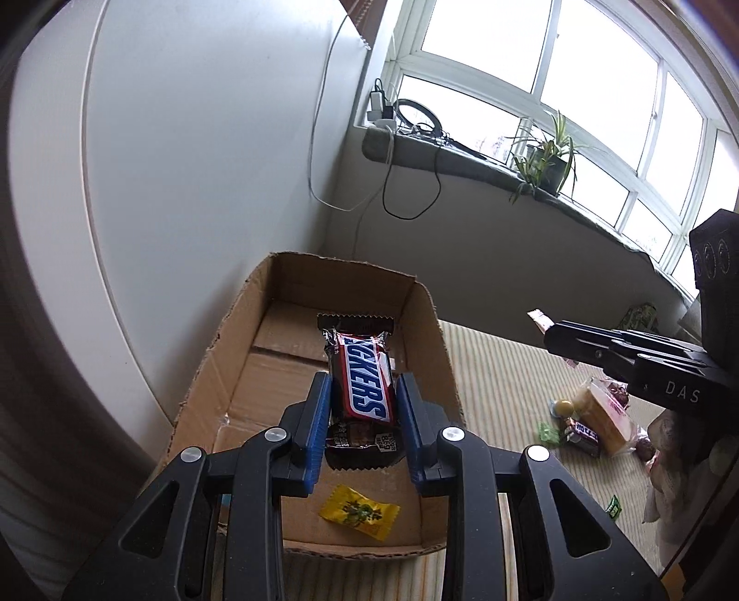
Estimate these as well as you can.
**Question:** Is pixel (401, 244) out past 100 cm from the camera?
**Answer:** no

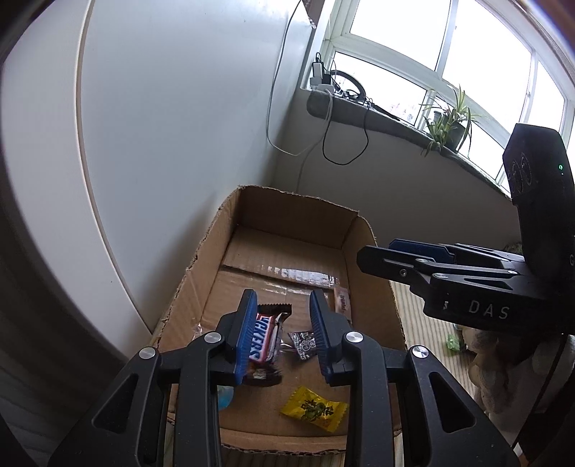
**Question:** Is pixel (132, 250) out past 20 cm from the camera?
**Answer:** no

